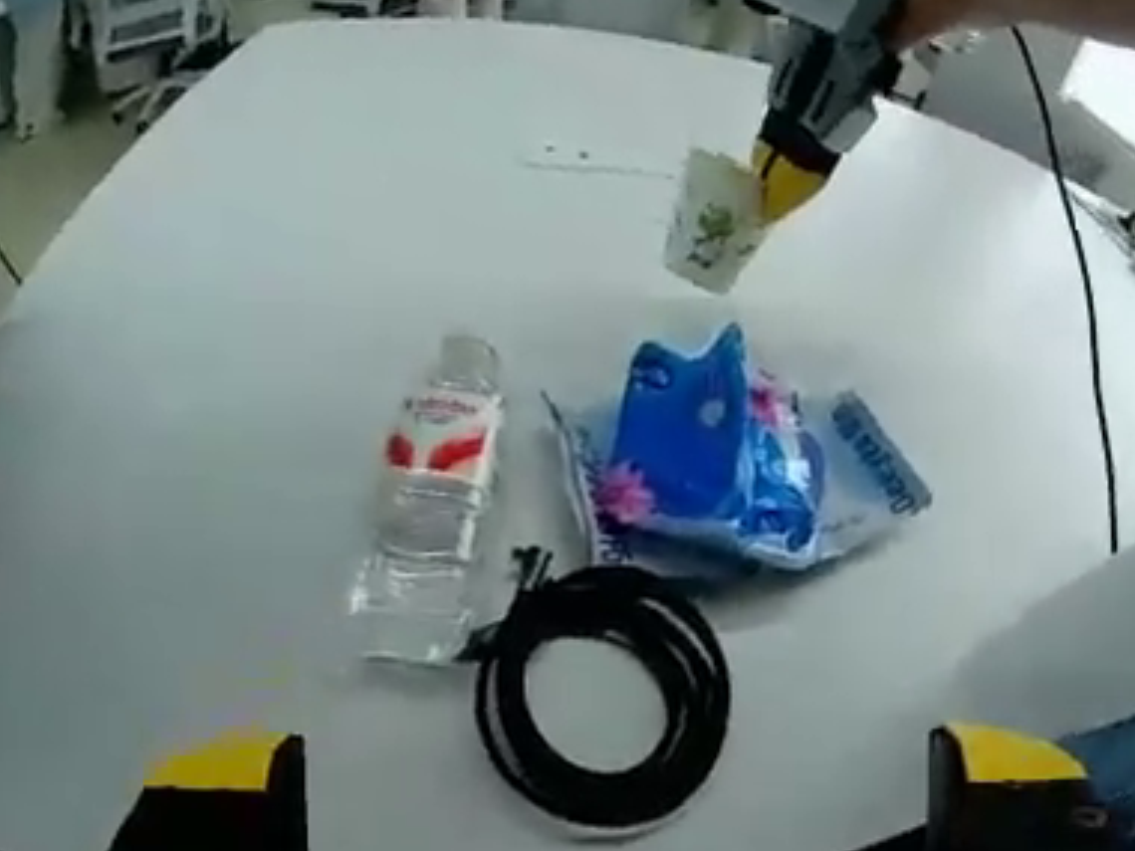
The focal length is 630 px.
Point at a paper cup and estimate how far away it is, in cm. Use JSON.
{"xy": [721, 228], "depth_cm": 36.5}
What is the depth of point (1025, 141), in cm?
140.7
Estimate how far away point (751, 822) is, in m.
0.238
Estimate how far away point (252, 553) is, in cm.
26.5
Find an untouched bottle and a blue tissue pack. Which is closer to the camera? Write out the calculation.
Untouched bottle: at (440, 452), depth ≈ 25.8 cm
Blue tissue pack: at (712, 470), depth ≈ 31.1 cm
Comparison: 25.8 < 31.1
Closer: untouched bottle
